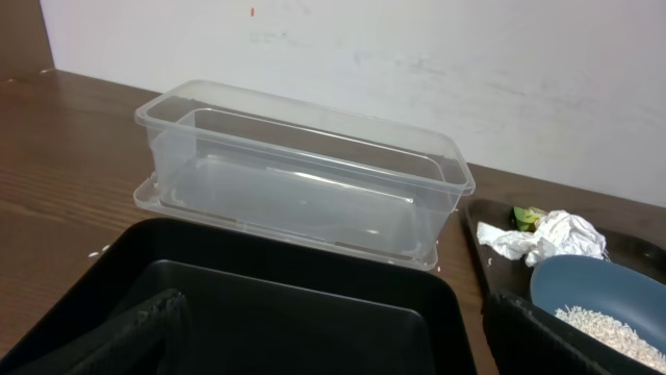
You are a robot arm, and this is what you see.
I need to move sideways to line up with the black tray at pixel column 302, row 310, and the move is 1.1 inches left.
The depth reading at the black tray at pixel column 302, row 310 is 11.0 inches.
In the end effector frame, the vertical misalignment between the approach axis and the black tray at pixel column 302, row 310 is 5.6 inches down.
